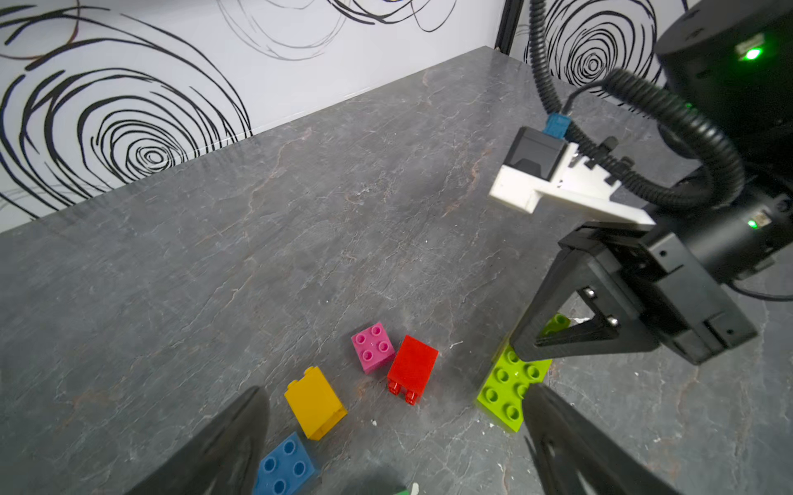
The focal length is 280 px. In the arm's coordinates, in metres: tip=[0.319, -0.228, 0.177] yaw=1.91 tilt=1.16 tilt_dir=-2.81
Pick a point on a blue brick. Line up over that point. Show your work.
Blue brick: at (285, 467)
Going straight down, the gripper lands at: (390, 457)
Gap right in the image ~ -0.079 m
Gap up in the image ~ -0.007 m
Image right, in the arm's axes = (cos(yaw), sin(yaw)) = (cos(1.91), sin(1.91)) = (-0.333, 0.943)
Image up, in the arm's axes = (-sin(yaw), cos(yaw)) = (-0.943, -0.333)
Move = gap right * image right + gap up * image up = -0.079 * (-0.333, 0.943) + (-0.007) * (-0.943, -0.333) = (0.033, -0.072) m
Goal = tip + move = (0.319, -0.228) + (0.033, -0.072) = (0.352, -0.300) m
Distance to move = sqrt(0.033**2 + (-0.072)**2) = 0.079 m
Lined up before moving (within 0.02 m)? 0.079 >= 0.02, so no
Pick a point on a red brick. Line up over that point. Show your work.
Red brick: at (413, 368)
Going straight down, the gripper lands at: (390, 457)
Gap right in the image ~ 0.020 m
Gap up in the image ~ 0.056 m
Image right, in the arm's axes = (cos(yaw), sin(yaw)) = (cos(1.91), sin(1.91)) = (-0.333, 0.943)
Image up, in the arm's axes = (-sin(yaw), cos(yaw)) = (-0.943, -0.333)
Move = gap right * image right + gap up * image up = 0.020 * (-0.333, 0.943) + 0.056 * (-0.943, -0.333) = (-0.059, 0.000) m
Goal = tip + move = (0.319, -0.228) + (-0.059, 0.000) = (0.260, -0.228) m
Distance to move = sqrt((-0.059)**2 + 0.000**2) = 0.059 m
Lined up before moving (within 0.02 m)? 0.059 >= 0.02, so no
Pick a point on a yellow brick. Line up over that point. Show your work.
Yellow brick: at (315, 402)
Going straight down, the gripper lands at: (390, 457)
Gap right in the image ~ -0.060 m
Gap up in the image ~ 0.032 m
Image right, in the arm's axes = (cos(yaw), sin(yaw)) = (cos(1.91), sin(1.91)) = (-0.333, 0.943)
Image up, in the arm's axes = (-sin(yaw), cos(yaw)) = (-0.943, -0.333)
Move = gap right * image right + gap up * image up = -0.060 * (-0.333, 0.943) + 0.032 * (-0.943, -0.333) = (-0.010, -0.067) m
Goal = tip + move = (0.319, -0.228) + (-0.010, -0.067) = (0.309, -0.295) m
Distance to move = sqrt((-0.010)**2 + (-0.067)**2) = 0.068 m
Lined up before moving (within 0.02 m)? 0.068 >= 0.02, so no
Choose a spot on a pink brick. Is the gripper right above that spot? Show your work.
Pink brick: at (372, 347)
Going straight down, the gripper lands at: (390, 457)
Gap right in the image ~ -0.017 m
Gap up in the image ~ 0.077 m
Image right, in the arm's axes = (cos(yaw), sin(yaw)) = (cos(1.91), sin(1.91)) = (-0.333, 0.943)
Image up, in the arm's axes = (-sin(yaw), cos(yaw)) = (-0.943, -0.333)
Move = gap right * image right + gap up * image up = -0.017 * (-0.333, 0.943) + 0.077 * (-0.943, -0.333) = (-0.067, -0.042) m
Goal = tip + move = (0.319, -0.228) + (-0.067, -0.042) = (0.252, -0.270) m
Distance to move = sqrt((-0.067)**2 + (-0.042)**2) = 0.079 m
Lined up (within 0.02 m)? 0.079 >= 0.02, so no
